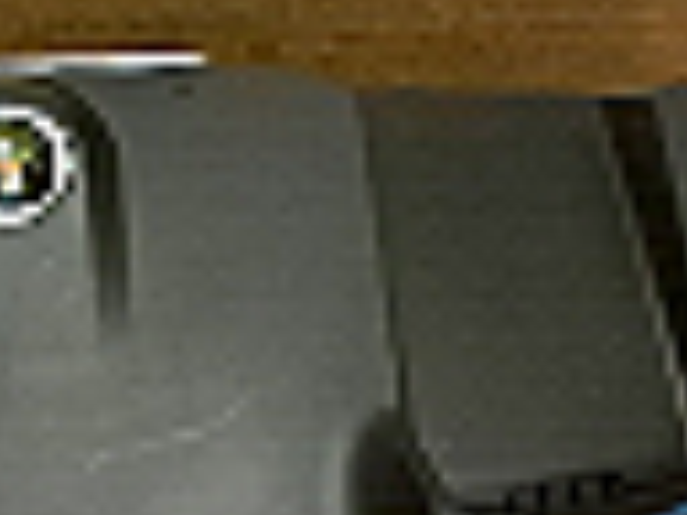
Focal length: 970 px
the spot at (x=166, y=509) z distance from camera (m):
0.436
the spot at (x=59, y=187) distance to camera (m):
0.454
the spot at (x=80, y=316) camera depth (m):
0.450
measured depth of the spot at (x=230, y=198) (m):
0.482
